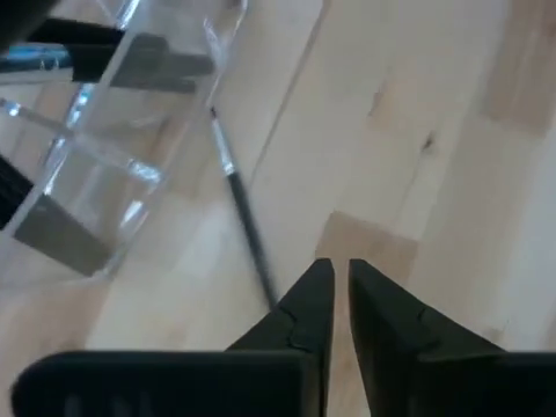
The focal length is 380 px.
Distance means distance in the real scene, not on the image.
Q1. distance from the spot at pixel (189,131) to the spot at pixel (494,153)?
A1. ~15.8 centimetres

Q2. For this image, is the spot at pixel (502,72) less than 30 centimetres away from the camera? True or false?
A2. true

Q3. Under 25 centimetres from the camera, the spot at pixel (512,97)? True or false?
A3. true

